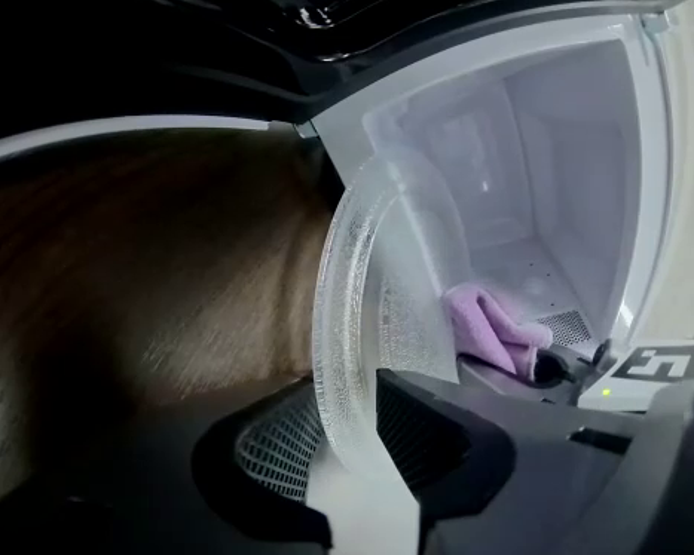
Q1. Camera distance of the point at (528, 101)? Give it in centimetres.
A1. 20.4cm or so.

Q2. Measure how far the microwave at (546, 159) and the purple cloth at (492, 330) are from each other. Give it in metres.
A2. Roughly 0.281m in a straight line.

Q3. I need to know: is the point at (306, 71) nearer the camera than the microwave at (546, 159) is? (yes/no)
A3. yes

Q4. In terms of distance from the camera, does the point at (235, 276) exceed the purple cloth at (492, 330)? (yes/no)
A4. no

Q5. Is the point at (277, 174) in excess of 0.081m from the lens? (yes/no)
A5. yes

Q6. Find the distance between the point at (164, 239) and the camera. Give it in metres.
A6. Roughly 0.063m.

